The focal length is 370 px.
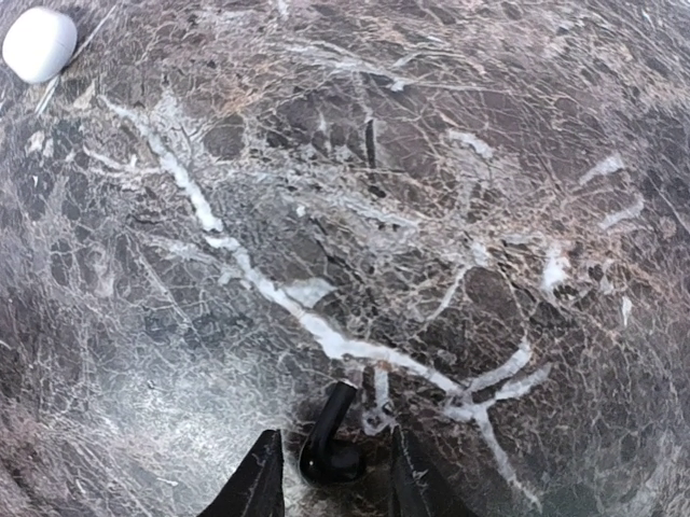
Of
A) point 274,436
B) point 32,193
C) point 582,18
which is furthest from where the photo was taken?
point 32,193

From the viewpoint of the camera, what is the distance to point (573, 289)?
9.7cm

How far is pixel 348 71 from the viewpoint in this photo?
0.378 feet

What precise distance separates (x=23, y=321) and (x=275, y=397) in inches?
4.77

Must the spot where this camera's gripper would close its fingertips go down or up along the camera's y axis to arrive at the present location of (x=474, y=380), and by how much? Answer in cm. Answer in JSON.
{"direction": "up", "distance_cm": 1.7}

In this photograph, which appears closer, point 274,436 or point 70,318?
point 274,436

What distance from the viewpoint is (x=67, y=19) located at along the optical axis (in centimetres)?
12.6

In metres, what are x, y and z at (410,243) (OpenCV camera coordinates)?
(0.022, -0.004, 0.105)

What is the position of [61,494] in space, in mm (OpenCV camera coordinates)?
(-120, 103, 108)

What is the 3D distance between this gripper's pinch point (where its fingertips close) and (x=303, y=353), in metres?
0.028

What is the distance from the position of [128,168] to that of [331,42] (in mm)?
88

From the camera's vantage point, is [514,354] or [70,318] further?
[70,318]

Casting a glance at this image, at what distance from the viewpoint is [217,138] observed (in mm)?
118

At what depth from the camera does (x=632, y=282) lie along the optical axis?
94 mm

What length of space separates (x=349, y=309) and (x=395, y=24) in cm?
10.3

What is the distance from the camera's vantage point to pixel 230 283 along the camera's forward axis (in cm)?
11.0

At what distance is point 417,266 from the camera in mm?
104

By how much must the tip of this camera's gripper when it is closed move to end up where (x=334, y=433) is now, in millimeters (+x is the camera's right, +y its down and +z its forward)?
(0, -3, 2)

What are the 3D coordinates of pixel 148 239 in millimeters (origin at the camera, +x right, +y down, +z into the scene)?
(-64, -7, 116)

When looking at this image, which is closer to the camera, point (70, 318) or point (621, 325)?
point (621, 325)

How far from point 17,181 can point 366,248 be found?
0.170m

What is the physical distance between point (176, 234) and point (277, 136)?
0.046 meters

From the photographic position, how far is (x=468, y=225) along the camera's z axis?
0.104 m

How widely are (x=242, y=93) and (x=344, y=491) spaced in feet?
0.446

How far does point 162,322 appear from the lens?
0.111 metres

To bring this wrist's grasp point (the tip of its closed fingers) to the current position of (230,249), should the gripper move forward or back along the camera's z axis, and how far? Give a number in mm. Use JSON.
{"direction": "forward", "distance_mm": 18}

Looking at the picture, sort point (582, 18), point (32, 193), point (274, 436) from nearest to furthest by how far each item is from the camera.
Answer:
point (274, 436) < point (582, 18) < point (32, 193)
